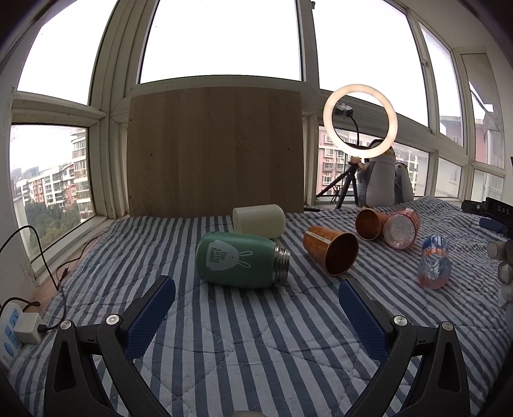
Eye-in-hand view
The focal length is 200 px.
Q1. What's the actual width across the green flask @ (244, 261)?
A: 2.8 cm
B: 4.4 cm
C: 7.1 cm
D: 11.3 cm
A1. C

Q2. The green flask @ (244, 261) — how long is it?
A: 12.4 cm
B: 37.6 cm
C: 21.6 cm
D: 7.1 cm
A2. A

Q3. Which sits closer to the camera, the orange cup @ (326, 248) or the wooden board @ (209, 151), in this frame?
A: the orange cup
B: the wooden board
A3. A

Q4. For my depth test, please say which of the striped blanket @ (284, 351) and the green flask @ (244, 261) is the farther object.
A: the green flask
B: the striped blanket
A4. A

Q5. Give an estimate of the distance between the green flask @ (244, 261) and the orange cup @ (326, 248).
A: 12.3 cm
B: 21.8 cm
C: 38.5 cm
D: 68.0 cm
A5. A

